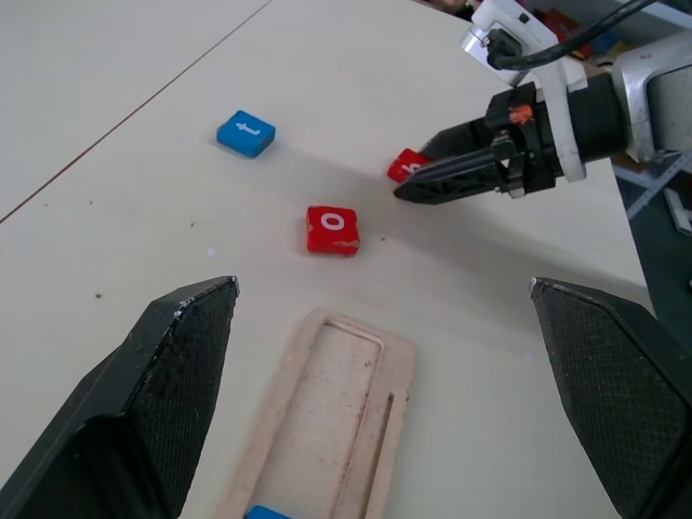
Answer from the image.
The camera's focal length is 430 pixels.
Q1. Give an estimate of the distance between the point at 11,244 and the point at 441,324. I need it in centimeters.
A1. 21.7

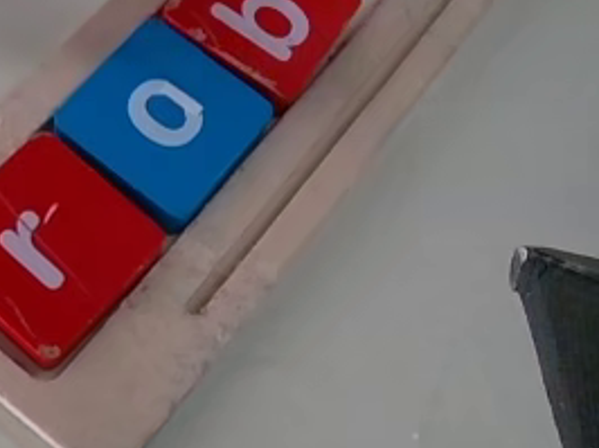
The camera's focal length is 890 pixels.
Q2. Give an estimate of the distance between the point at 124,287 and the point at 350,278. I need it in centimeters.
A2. 4.1

